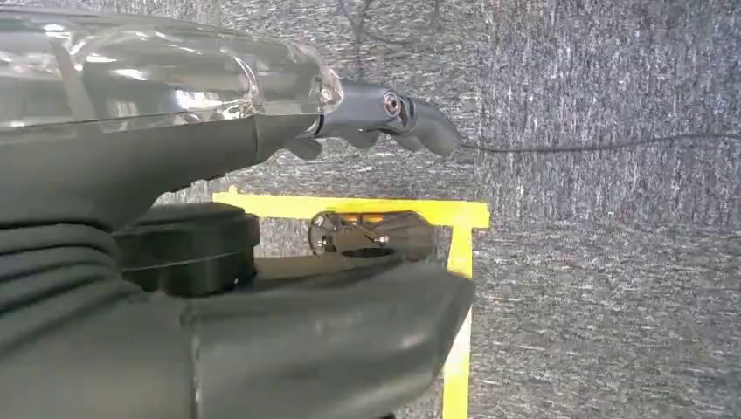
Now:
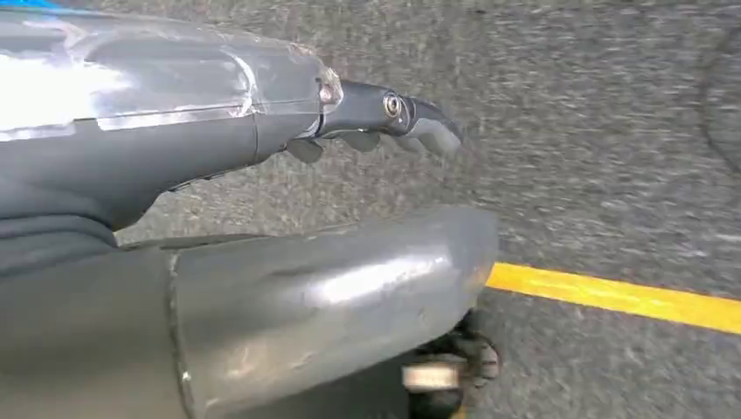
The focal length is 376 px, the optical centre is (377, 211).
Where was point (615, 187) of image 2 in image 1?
[526, 152]
